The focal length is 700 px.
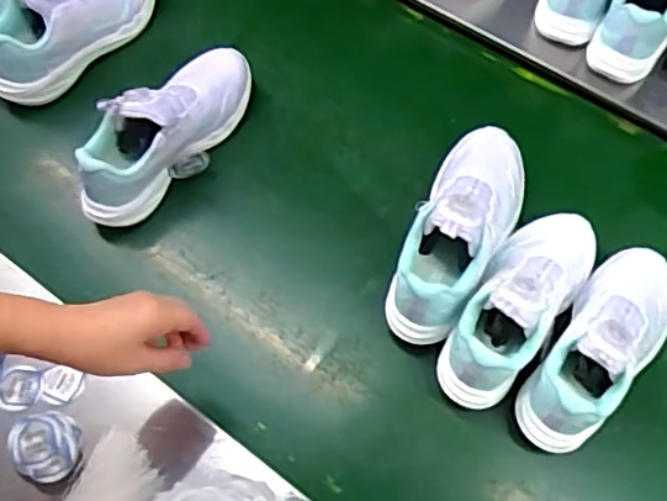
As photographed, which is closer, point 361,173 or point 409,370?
point 409,370

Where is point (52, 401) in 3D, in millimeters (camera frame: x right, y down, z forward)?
(-280, 150, 704)

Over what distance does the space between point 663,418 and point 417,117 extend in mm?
422

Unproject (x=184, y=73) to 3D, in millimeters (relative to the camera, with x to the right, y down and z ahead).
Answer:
(-175, -208, 812)

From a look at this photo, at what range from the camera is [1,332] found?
507 mm

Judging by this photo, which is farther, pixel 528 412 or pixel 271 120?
pixel 271 120

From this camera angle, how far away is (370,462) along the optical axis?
698 millimetres

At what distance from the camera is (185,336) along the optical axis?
611 millimetres

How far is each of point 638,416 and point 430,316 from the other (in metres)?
0.24

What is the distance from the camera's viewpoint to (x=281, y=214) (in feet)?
2.68

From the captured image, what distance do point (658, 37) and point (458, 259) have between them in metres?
0.34

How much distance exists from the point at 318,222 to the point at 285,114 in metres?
0.15

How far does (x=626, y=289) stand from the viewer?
27.21 inches

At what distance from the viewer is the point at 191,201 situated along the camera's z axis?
824 mm

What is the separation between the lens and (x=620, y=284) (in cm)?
69.7

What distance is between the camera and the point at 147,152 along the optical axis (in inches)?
28.91

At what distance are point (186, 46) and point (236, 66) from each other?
133mm

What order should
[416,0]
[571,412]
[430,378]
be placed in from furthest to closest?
[416,0], [430,378], [571,412]

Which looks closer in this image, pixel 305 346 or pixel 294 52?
pixel 305 346

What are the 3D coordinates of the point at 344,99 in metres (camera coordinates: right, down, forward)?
(0.013, -0.185, 0.848)

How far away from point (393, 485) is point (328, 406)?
9.9 centimetres

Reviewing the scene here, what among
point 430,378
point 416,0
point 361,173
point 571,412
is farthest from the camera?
point 416,0

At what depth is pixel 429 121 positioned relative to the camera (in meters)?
0.84
